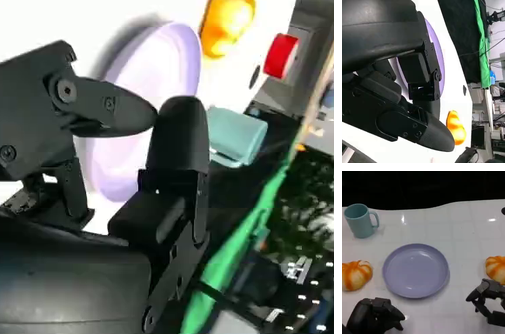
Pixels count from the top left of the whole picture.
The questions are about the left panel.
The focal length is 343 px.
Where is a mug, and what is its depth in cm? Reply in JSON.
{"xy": [236, 141], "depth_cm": 55.0}
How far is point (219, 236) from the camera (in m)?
0.958
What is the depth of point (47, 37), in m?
0.223
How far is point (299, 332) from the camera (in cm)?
409.3
